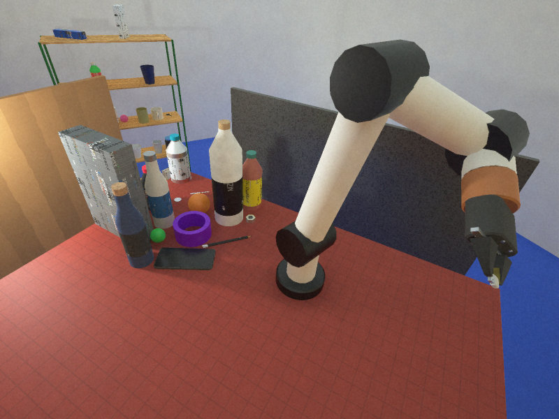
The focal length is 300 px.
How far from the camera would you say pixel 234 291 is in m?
0.73

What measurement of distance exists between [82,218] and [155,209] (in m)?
0.60

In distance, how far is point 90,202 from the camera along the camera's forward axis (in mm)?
830

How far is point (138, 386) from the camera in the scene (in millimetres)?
553

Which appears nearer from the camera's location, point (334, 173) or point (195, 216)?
point (334, 173)

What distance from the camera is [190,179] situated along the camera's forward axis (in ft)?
3.63

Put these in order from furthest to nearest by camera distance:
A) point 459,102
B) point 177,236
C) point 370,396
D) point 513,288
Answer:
point 513,288 → point 177,236 → point 370,396 → point 459,102

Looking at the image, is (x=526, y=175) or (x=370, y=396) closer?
(x=370, y=396)

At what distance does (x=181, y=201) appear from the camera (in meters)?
1.00

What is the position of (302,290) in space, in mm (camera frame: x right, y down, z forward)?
(54, 189, 702)

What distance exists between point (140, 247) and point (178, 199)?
301mm

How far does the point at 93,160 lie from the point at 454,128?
733 mm

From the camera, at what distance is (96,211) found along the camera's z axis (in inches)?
33.19

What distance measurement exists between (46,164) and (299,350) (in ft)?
3.44

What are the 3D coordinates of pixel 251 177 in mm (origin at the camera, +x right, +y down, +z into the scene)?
(-85, -98, 910)

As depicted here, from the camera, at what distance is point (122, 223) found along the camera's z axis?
26.86 inches

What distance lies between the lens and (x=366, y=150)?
0.46 metres
